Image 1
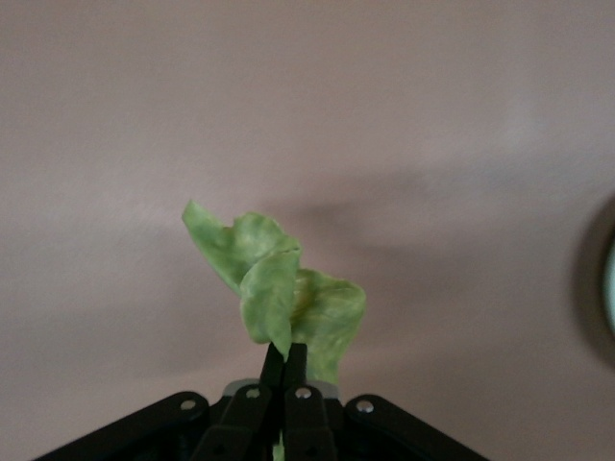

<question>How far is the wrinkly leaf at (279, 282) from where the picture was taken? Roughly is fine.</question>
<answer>roughly 15 centimetres</answer>
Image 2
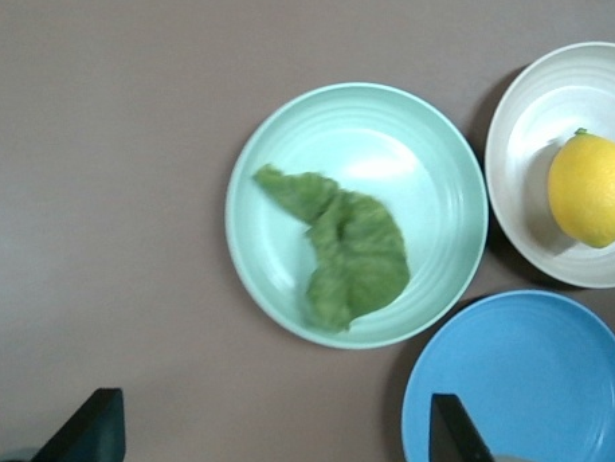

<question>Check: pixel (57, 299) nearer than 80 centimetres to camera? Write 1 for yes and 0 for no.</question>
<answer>1</answer>
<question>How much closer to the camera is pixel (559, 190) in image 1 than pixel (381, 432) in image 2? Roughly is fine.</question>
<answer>9 centimetres</answer>
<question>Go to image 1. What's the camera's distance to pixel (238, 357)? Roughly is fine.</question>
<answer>roughly 32 centimetres</answer>
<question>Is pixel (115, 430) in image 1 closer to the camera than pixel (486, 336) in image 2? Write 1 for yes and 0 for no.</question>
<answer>1</answer>
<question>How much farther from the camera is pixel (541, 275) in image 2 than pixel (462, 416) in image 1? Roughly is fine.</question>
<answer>10 centimetres</answer>
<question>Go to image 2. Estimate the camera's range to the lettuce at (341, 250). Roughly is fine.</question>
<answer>roughly 39 centimetres</answer>
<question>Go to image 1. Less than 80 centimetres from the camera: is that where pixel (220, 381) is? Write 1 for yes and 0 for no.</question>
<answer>1</answer>
